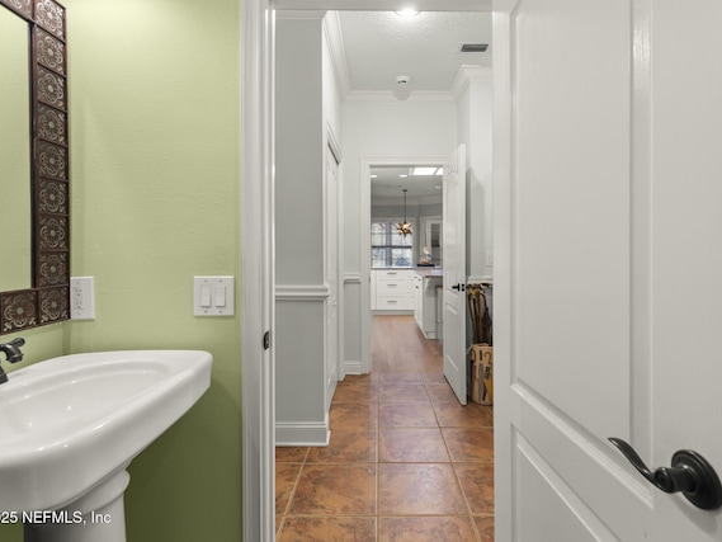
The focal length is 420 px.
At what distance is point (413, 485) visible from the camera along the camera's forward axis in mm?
2139

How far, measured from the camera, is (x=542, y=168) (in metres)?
0.88

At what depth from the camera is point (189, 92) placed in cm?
131

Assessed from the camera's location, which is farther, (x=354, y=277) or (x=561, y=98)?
(x=354, y=277)

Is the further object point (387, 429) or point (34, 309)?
point (387, 429)

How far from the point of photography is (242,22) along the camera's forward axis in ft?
4.20

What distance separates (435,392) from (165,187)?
116 inches

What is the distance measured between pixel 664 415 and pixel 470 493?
5.78 ft

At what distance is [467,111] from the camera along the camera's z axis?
3636mm

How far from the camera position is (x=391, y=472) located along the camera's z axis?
2.27m

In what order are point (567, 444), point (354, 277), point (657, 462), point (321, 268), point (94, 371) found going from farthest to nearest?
point (354, 277) → point (321, 268) → point (94, 371) → point (567, 444) → point (657, 462)

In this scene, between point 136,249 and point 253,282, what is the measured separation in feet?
1.25

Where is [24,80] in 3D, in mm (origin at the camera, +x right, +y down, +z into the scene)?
(-907, -514, 1167)

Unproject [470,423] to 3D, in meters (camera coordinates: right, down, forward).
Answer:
(0.77, 1.08, 2.93)

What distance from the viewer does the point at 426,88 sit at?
3949 mm

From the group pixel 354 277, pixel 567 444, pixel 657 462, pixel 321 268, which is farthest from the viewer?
pixel 354 277

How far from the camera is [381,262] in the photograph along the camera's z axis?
10464 mm

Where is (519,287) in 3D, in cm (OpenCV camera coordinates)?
(39, 4, 102)

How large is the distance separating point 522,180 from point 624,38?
40cm

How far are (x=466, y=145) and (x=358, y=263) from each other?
148 cm

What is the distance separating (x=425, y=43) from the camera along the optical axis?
3.14 meters

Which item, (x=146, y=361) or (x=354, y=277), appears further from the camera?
(x=354, y=277)

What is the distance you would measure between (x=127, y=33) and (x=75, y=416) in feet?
3.65
